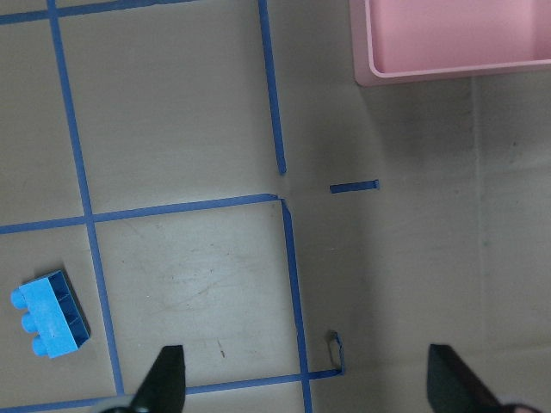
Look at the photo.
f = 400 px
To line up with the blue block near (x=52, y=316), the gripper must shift left.
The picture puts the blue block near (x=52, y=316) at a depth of 47.1 centimetres.
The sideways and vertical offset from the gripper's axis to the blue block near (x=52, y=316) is 28.1 centimetres left and 10.5 centimetres down.
